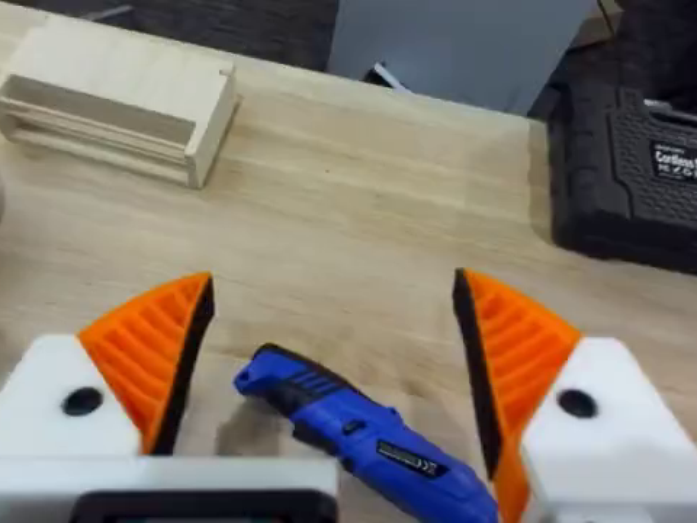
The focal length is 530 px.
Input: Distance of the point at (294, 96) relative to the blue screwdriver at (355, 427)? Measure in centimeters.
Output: About 34.8 centimeters.
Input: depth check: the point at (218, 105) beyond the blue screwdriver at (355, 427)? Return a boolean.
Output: True
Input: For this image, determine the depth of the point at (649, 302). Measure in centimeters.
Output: Maybe 49.5 centimeters.
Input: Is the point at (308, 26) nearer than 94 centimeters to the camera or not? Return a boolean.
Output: False
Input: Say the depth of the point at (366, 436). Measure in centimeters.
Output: About 32.4 centimeters.
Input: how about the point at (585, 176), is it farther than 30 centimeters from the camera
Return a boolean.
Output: True
